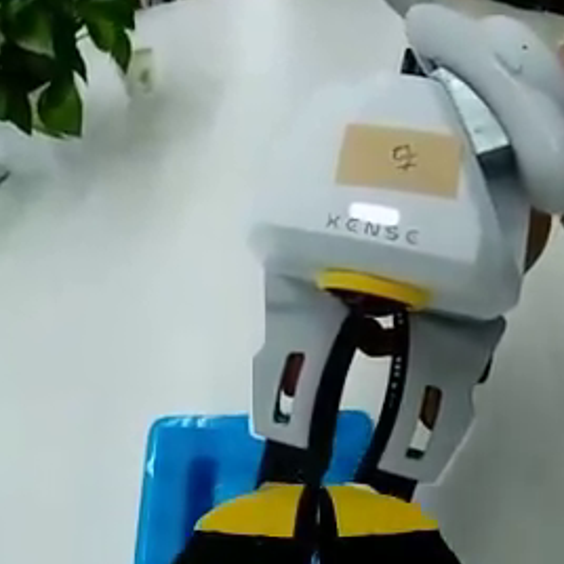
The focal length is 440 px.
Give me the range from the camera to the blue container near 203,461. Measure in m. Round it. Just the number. 0.25
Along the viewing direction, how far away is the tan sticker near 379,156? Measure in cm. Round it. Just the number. 9
